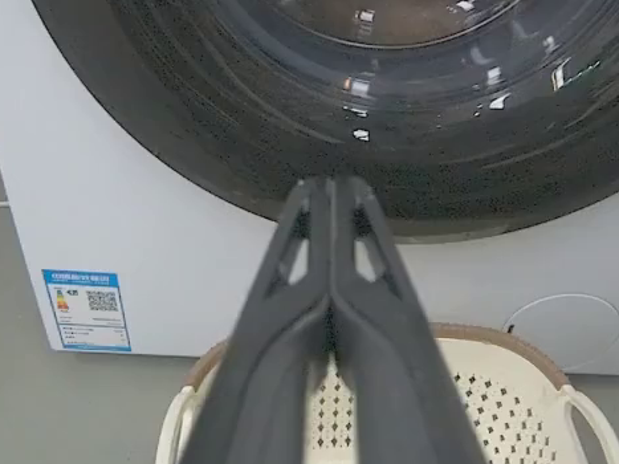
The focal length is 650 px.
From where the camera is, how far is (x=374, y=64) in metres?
0.477

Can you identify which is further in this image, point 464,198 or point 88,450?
point 88,450

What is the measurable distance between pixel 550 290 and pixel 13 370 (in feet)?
1.749

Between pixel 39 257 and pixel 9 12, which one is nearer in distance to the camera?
pixel 9 12

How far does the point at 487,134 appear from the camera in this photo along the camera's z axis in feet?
1.423

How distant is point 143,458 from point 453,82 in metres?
0.430

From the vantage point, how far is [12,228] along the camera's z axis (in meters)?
0.824

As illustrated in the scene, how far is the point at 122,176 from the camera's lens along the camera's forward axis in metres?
0.519

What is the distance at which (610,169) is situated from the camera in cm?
43.4

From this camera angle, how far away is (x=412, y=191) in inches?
17.99

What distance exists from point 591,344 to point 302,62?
396mm

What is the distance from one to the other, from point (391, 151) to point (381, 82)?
0.066m

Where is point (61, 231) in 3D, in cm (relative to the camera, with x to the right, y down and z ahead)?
(-20.9, -0.1, 55.7)

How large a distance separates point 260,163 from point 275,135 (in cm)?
2.3

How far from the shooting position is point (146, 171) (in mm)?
515

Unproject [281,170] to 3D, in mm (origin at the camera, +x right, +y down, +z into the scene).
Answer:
(-18, -44, 458)

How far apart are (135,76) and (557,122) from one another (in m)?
0.283

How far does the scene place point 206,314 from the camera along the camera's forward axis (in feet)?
1.994

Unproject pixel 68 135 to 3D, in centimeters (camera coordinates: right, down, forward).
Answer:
(-18.3, -7.4, 49.9)

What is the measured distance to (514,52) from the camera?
1.499 feet
